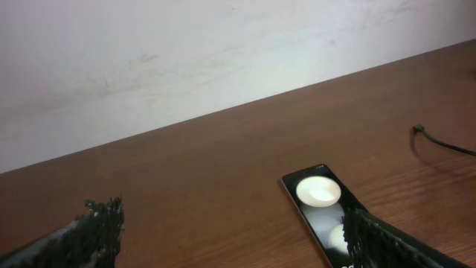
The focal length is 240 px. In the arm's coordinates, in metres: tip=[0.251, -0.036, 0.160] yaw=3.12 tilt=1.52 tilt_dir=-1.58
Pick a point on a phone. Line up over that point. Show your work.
Phone: pixel (323, 218)
Going straight down, the gripper lands: below the image
Gap right in the image ≈ 0.065 m
Gap up in the image ≈ 0.132 m
Image right, in the arm's axes = (cos(yaw), sin(yaw)) = (cos(3.12), sin(3.12)) = (-1.000, 0.022)
Image up, in the arm's axes = (-sin(yaw), cos(yaw)) = (-0.022, -1.000)
Move = gap right × image right + gap up × image up = 0.065 × (-1.000, 0.022) + 0.132 × (-0.022, -1.000) = (-0.068, -0.131) m
Target = tip + move = (0.251, -0.036) + (-0.068, -0.131) = (0.183, -0.167) m
Length of the move = √((-0.068)² + (-0.131)²) = 0.148 m
Already lined up (within 0.02 m)? 0.148 ≥ 0.02, so no
